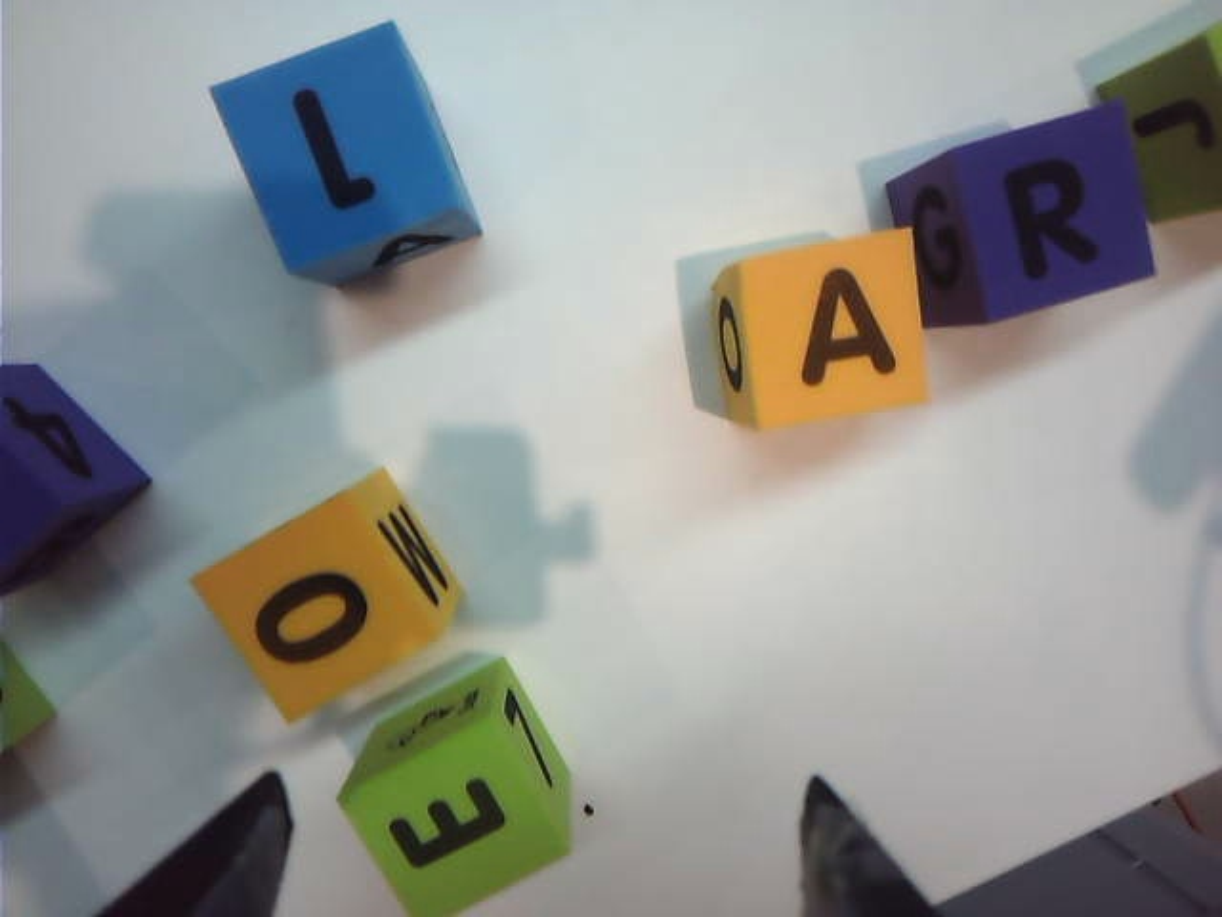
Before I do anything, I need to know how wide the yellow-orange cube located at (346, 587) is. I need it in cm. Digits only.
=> 6.4
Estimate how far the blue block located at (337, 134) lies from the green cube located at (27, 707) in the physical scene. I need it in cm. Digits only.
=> 21.1
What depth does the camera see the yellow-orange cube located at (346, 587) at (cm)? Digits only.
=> 24.3
